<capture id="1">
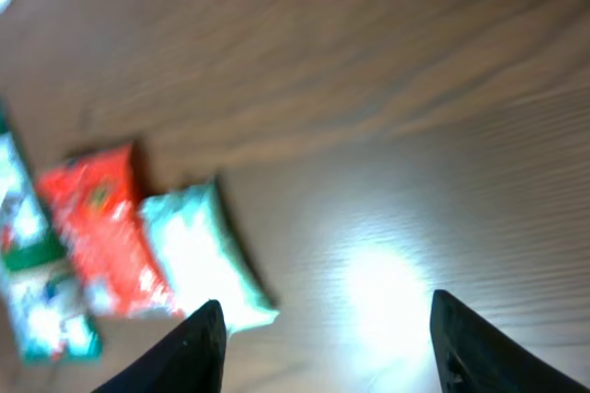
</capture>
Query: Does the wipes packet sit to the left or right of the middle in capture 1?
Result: left
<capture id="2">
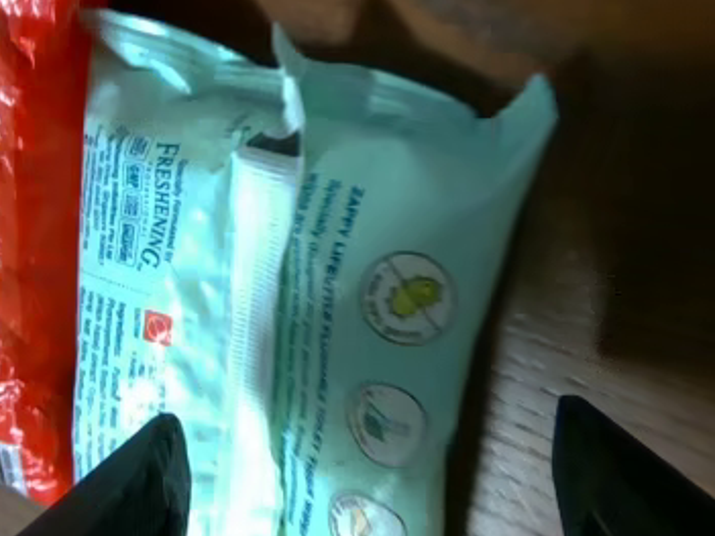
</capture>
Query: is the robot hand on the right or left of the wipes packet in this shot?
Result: right
